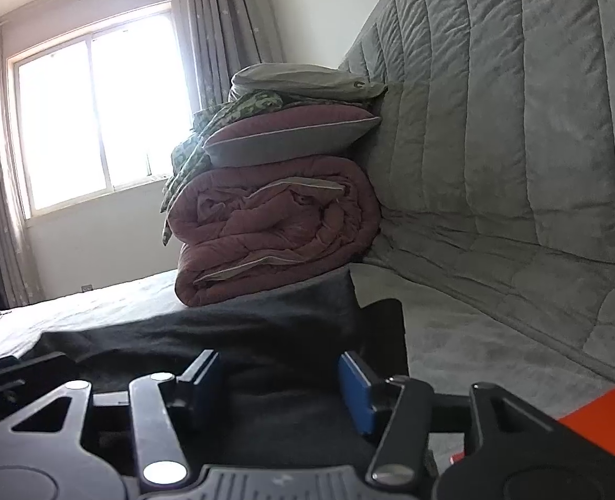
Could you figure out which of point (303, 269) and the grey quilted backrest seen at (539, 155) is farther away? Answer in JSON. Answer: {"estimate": "point (303, 269)"}
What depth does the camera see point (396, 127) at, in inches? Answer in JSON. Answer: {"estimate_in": 32.5}
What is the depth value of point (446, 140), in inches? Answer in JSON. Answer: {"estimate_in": 23.7}
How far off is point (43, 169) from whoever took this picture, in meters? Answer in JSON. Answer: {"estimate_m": 2.407}
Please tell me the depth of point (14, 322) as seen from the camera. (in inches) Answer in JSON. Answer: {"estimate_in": 41.8}
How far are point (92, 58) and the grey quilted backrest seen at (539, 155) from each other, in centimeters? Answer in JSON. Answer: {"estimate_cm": 305.6}
